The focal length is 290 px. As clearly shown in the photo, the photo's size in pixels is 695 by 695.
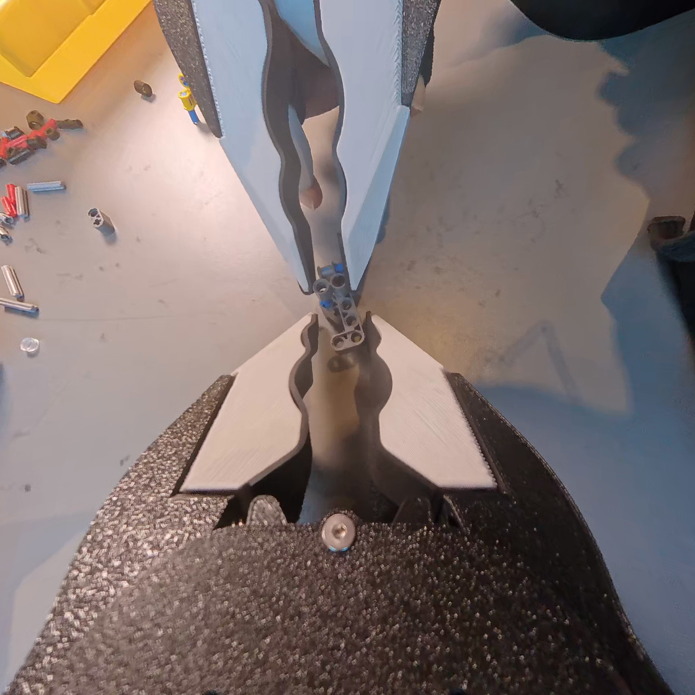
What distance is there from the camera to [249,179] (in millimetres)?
111

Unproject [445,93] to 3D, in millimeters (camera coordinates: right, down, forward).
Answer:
(63, -164, 189)

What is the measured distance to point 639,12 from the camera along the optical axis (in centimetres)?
18.1

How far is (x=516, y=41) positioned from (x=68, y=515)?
1.253 feet

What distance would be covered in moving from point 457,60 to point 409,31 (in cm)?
15.6

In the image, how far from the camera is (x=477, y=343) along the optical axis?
0.148m

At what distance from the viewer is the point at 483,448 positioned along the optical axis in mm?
72

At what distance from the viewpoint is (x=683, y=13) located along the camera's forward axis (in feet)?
0.615

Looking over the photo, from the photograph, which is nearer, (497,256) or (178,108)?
(497,256)

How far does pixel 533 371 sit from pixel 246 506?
5.47 inches

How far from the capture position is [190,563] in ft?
0.157

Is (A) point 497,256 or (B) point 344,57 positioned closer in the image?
(B) point 344,57

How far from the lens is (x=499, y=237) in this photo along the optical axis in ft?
0.528

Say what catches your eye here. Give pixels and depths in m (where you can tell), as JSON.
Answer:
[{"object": "grey table", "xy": [489, 263], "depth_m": 0.158}, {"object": "light grey holed beam", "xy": [348, 327], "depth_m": 0.129}, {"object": "yellow bin", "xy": [38, 45], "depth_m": 0.180}, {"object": "grey connector", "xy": [101, 220], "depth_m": 0.176}, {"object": "clear stud", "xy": [29, 345]}]

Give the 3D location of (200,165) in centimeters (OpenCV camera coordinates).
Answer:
(-9.6, -11.9, 19.1)

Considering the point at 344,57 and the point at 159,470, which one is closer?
the point at 159,470

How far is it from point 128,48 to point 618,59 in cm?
34.5

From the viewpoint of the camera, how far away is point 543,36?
193 millimetres
